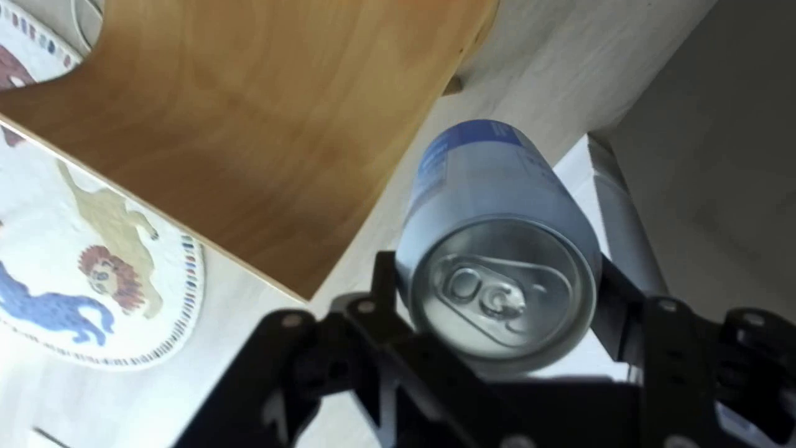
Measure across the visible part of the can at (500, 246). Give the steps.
Actual span ≈ 6.4 cm
Edge pixels: (410, 313), (569, 195)
Span in the image = sqrt((569 - 410)^2 + (313 - 195)^2) = 198 px
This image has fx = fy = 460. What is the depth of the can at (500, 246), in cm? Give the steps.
Distance = focal length * actual span / span in the image = 460 * 6.4 / 198 = 14.9 cm
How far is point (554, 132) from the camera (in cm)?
108.5
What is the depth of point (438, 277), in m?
0.145
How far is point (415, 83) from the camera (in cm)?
43.9
